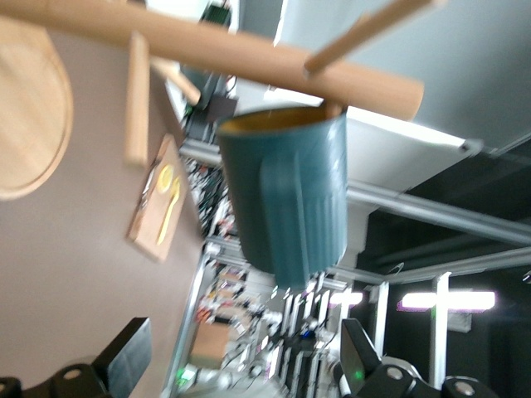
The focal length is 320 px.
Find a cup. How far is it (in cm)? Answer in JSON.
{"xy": [283, 155], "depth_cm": 15.4}
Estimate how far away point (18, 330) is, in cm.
34.8
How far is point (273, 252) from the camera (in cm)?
17.7
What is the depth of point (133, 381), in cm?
13.0
